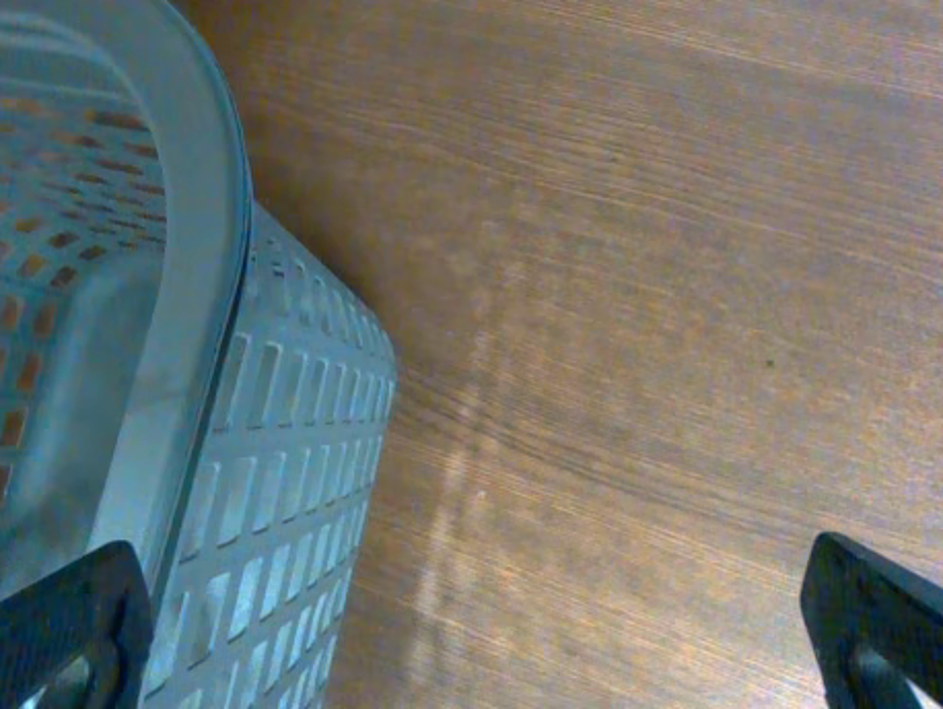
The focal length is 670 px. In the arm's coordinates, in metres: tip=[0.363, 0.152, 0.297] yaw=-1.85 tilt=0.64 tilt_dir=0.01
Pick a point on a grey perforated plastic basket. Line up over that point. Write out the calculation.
Grey perforated plastic basket: pixel (73, 297)
Where the gripper would land: (586, 478)
Offset right in the image ≈ -0.331 m
Offset up in the image ≈ 0.110 m
Image right, in the arm's axes = (cos(yaw), sin(yaw)) = (cos(-1.85), sin(-1.85)) = (-0.276, -0.961)
Image up, in the arm's axes = (-sin(yaw), cos(yaw)) = (0.961, -0.276)
Move = offset right · image right + offset up · image up = -0.331 · (-0.276, -0.961) + 0.110 · (0.961, -0.276) = (0.197, 0.288) m
Target = tip + move = (0.363, 0.152) + (0.197, 0.288) = (0.560, 0.440) m
Length of the move = √(0.197² + 0.288²) = 0.349 m
Already lined up (within 0.02 m)? 0.349 ≥ 0.02, so no
